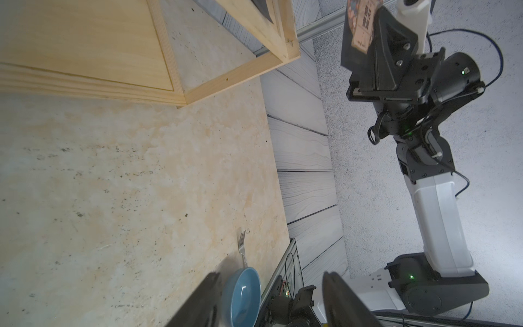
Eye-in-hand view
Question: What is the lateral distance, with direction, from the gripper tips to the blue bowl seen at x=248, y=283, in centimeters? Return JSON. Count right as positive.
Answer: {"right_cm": -4.5}

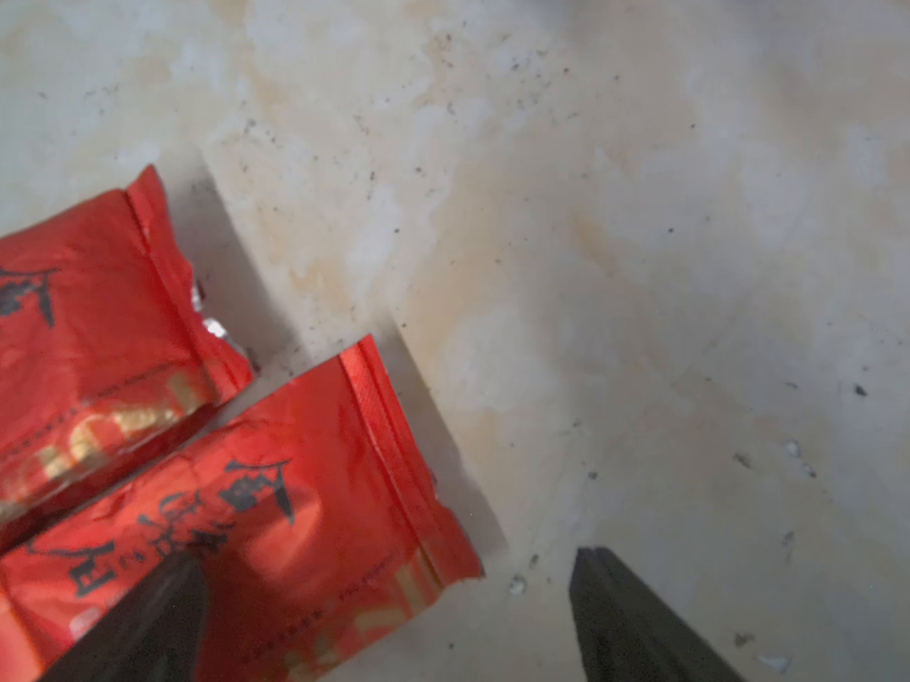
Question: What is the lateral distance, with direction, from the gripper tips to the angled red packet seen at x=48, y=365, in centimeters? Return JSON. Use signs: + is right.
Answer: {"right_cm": -6.9}

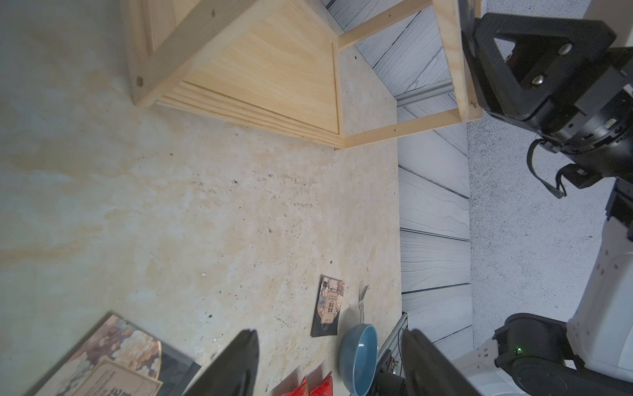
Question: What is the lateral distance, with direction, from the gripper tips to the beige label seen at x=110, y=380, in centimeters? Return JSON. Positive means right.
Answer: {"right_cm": -15.2}

